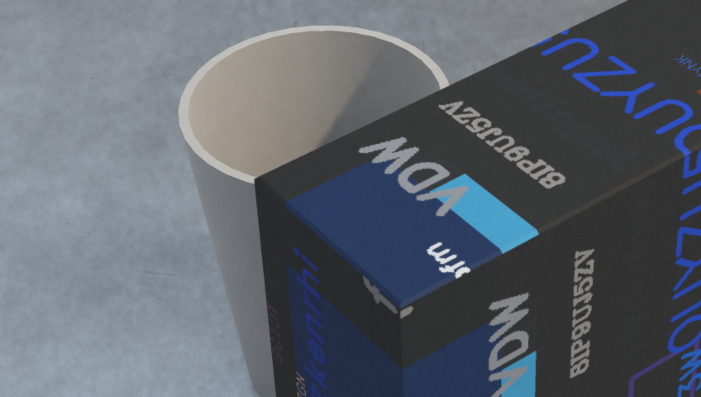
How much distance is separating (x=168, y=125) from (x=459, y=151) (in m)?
0.358

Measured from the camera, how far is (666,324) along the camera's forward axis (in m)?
0.436

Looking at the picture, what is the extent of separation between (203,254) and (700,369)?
27.3 cm

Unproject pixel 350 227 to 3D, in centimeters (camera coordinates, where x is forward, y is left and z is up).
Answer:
(39.1, 0.0, -0.6)

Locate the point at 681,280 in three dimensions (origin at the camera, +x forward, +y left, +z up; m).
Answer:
(0.430, -0.076, -0.019)

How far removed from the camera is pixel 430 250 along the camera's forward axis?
384 millimetres

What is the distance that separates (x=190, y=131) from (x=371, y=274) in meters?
0.196

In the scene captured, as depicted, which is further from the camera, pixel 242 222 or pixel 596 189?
pixel 242 222

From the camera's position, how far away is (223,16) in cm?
81.1

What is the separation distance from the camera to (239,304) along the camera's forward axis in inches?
23.54

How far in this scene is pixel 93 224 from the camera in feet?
2.318

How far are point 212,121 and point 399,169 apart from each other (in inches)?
7.83

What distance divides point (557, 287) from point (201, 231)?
31.6 cm

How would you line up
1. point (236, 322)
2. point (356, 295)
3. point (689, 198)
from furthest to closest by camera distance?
point (236, 322) → point (689, 198) → point (356, 295)

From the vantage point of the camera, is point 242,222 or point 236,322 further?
point 236,322

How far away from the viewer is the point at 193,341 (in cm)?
65.5

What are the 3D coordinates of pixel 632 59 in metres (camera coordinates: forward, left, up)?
(0.433, -0.066, 0.032)

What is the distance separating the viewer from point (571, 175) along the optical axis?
0.401 meters

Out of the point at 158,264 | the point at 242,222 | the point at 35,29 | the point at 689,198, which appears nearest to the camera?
the point at 689,198

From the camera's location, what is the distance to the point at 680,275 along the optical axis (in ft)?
1.407

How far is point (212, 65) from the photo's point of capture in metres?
0.590

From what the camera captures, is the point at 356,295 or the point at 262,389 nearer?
the point at 356,295

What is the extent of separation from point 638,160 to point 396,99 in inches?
8.21
